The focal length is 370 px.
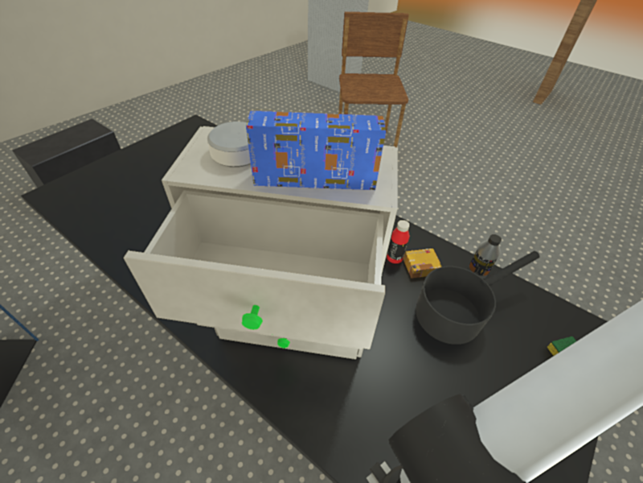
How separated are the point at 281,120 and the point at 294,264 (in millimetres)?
252

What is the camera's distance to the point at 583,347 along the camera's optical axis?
375 mm

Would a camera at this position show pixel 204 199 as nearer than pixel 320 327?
No

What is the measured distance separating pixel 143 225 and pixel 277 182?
2.518ft

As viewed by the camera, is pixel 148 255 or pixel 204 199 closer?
pixel 148 255

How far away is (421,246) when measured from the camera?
1.106 metres

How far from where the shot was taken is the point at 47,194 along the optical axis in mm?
1215

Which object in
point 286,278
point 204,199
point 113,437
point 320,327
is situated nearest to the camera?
point 286,278

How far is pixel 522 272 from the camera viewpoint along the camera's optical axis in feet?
6.634

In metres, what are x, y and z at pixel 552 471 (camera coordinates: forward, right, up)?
(0.711, 0.449, -0.446)

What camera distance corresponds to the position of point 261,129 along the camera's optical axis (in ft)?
1.556

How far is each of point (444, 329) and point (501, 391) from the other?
0.487 m

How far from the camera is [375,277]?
0.480 metres

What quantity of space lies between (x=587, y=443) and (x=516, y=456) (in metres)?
0.593

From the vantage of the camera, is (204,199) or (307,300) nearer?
(307,300)

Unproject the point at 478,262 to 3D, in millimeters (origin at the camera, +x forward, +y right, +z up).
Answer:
(994, 427, -58)

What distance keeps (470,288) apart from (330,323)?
0.589 metres

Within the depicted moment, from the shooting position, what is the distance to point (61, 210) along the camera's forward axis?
1.165m

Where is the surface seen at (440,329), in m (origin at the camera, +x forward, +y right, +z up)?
(0.863, 0.282, -0.208)

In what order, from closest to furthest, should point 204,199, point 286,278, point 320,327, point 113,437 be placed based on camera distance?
point 286,278 → point 320,327 → point 204,199 → point 113,437

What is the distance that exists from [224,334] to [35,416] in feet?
3.863

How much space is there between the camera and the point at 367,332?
0.501 m

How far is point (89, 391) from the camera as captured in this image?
1.514 m
